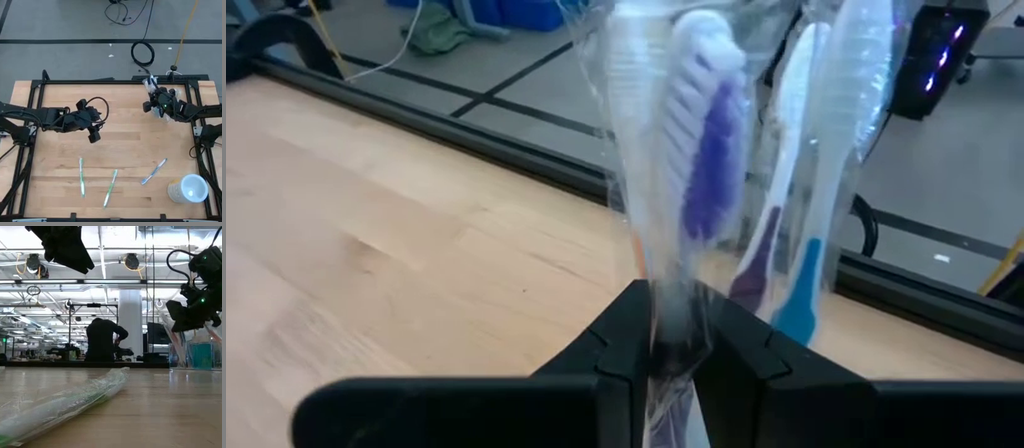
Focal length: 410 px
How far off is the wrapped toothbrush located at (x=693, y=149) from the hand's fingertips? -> ~4.5 centimetres
